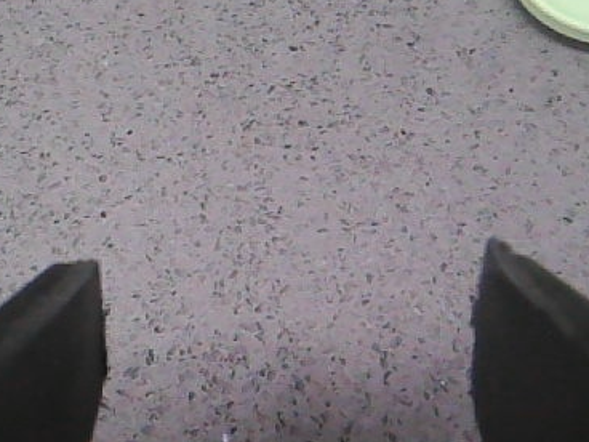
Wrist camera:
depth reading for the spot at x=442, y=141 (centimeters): 27
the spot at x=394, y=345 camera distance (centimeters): 24
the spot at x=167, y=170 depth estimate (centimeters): 27
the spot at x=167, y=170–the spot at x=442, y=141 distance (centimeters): 10
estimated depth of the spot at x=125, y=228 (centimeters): 26
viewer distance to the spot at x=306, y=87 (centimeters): 28
